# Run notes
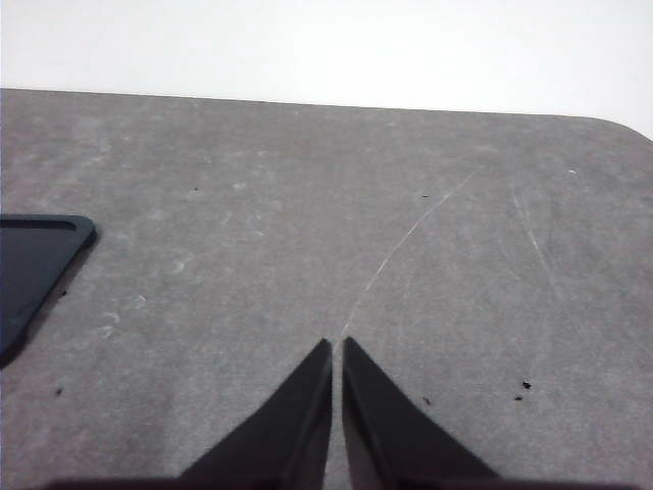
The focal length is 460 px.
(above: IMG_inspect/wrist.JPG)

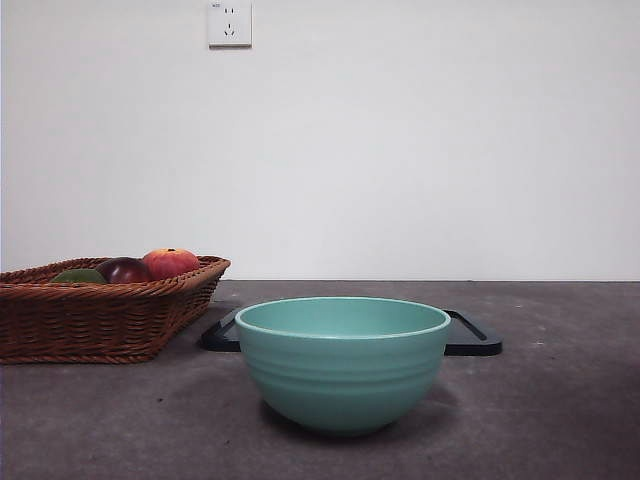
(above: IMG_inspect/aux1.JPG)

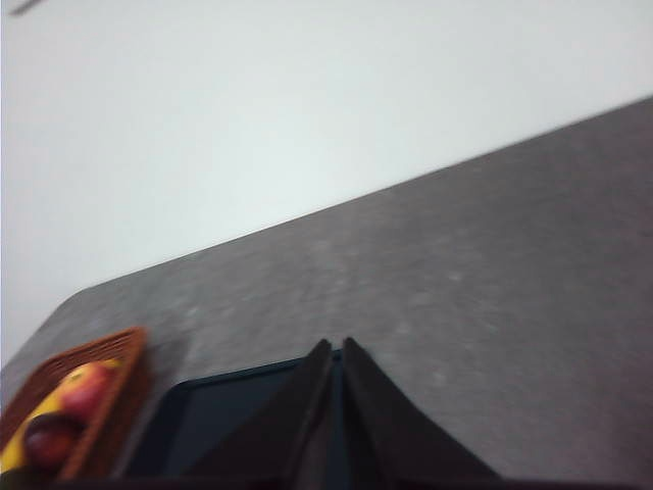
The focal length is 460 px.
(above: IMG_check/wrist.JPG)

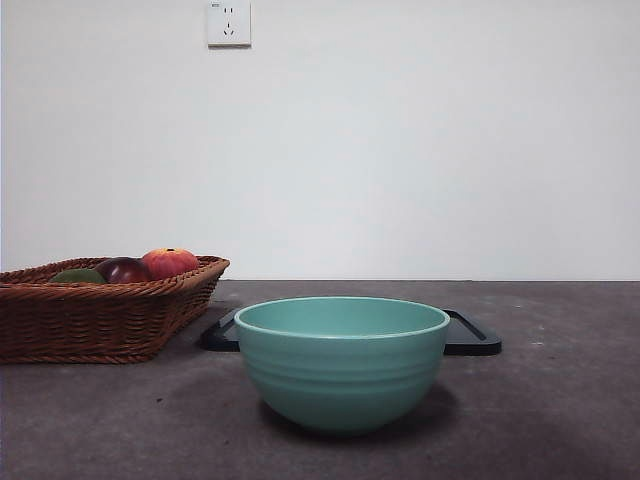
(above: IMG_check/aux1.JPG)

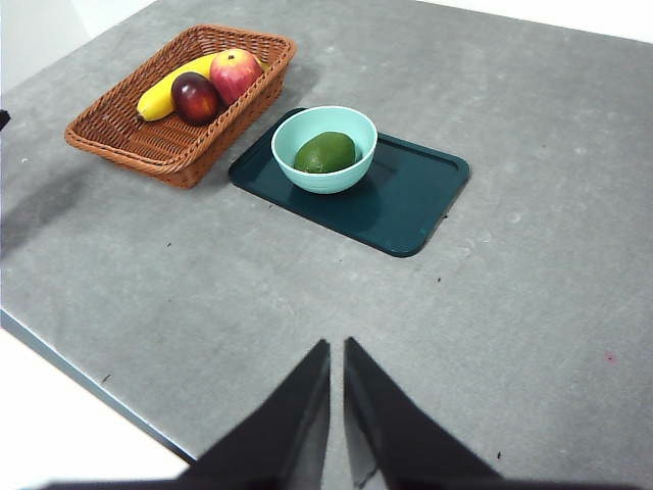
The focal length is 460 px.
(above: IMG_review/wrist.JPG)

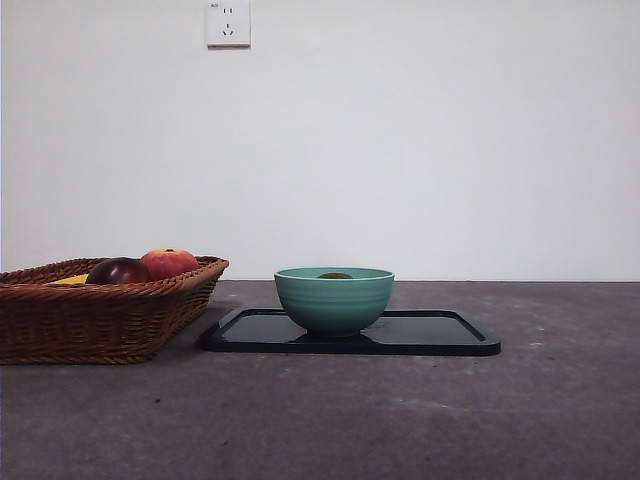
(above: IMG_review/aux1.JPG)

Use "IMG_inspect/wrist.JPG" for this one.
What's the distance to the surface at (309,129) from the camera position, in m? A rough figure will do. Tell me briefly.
Approximately 0.61 metres.
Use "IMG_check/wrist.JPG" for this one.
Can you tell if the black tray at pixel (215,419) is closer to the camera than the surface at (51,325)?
yes
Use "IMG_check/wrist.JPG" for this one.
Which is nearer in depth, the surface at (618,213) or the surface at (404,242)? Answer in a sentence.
The surface at (618,213) is in front.
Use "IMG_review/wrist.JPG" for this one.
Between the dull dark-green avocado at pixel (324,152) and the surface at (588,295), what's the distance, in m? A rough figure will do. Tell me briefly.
About 0.30 metres, straight-line.
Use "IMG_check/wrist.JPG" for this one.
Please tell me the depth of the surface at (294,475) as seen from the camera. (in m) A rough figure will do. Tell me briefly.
About 0.07 metres.
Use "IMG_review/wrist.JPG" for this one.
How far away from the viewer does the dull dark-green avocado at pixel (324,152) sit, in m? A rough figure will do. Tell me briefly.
Close to 0.52 metres.
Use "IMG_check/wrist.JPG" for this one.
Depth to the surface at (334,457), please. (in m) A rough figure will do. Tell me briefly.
Depth: 0.39 metres.
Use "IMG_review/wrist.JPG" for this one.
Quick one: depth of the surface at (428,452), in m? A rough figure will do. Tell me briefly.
Approximately 0.07 metres.
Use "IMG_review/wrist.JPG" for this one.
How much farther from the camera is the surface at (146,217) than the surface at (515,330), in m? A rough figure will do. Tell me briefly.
Roughly 0.13 metres.
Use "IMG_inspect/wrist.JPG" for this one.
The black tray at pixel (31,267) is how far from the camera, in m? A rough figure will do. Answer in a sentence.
The black tray at pixel (31,267) sits about 0.32 metres away.
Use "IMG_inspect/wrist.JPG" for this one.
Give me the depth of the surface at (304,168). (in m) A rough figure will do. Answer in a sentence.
It's about 0.50 metres away.
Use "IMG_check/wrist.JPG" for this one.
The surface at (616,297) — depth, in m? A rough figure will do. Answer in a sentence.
The camera is 0.41 metres from the surface at (616,297).
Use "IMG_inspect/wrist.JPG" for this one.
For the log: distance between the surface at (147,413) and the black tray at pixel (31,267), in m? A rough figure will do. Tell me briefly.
Around 0.16 metres, point to point.
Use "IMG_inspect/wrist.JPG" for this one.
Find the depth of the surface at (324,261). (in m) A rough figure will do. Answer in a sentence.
It's roughly 0.36 metres from the lens.
